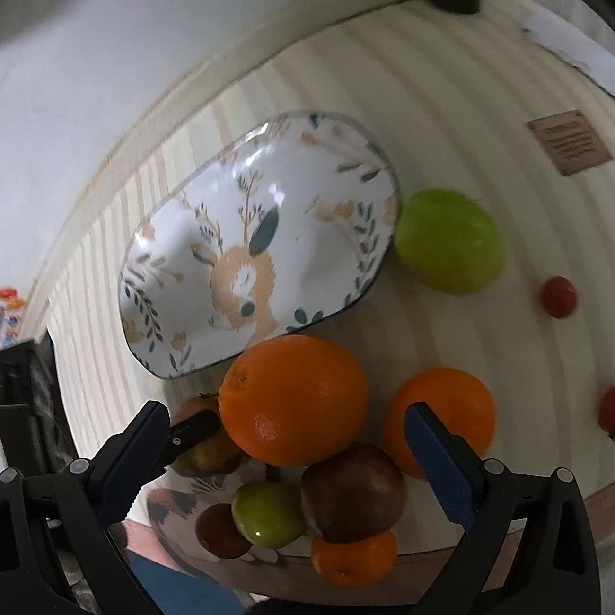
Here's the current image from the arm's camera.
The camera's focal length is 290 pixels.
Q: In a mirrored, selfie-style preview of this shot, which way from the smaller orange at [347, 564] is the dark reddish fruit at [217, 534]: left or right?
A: right
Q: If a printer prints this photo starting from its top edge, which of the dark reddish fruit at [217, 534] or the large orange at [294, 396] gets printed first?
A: the large orange
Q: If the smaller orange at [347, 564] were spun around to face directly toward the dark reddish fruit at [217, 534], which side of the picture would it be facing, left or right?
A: left
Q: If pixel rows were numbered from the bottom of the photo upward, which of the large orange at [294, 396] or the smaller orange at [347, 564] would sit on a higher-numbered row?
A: the large orange
